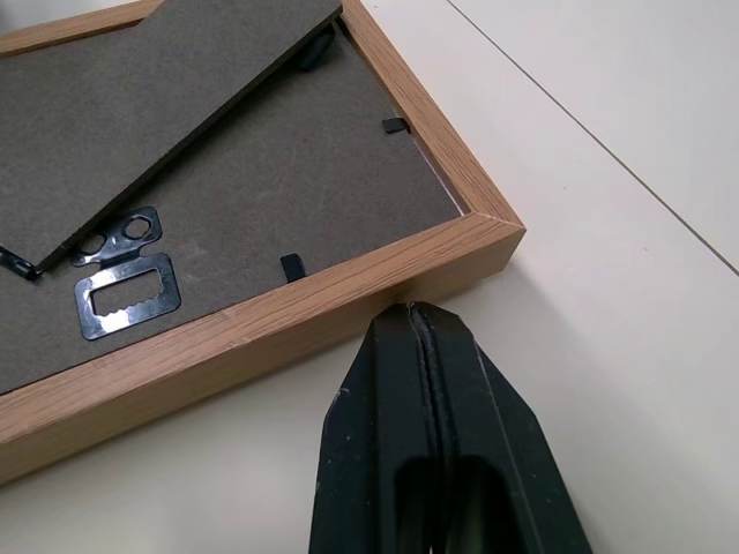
Which is the closer of the two, point [306, 223] or point [345, 392]?
point [345, 392]
If you stretched a string from point [129, 292] straight to point [90, 416], how long would it be in mm? Digits only.
25
What is the depth value of point [550, 306] in mm? Digits only.
119
